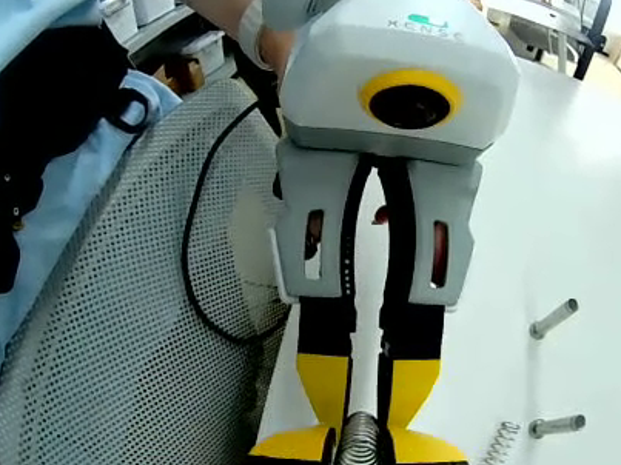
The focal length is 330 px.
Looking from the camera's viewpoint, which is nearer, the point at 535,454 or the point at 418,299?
the point at 418,299

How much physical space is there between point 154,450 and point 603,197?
1.813ft

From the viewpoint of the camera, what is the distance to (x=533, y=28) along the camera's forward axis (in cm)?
176.2

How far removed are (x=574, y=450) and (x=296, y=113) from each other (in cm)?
30.7

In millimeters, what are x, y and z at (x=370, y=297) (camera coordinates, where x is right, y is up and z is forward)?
(49, -53, 259)

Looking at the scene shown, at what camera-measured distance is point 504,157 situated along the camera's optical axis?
346 millimetres

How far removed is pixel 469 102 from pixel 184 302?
21.5 cm

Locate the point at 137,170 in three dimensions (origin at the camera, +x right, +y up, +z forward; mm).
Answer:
(-116, 44, 195)

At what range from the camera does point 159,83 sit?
0.204 m

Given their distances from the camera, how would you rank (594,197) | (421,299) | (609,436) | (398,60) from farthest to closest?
(594,197) → (609,436) → (421,299) → (398,60)

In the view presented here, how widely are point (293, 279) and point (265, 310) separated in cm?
16.7

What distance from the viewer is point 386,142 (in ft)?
0.361

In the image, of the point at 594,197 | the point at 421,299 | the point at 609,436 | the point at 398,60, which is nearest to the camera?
the point at 398,60

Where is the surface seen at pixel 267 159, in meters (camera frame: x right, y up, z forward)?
(-0.038, 0.064, 0.279)

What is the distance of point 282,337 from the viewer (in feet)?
0.898

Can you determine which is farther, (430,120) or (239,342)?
(239,342)

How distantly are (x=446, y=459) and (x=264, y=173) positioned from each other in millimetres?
252

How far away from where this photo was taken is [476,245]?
0.911 feet

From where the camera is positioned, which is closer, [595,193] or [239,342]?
[239,342]

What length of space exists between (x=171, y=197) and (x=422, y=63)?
7.65 inches

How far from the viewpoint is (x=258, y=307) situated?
272mm

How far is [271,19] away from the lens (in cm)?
9.0

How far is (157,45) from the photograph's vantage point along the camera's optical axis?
1.308 m
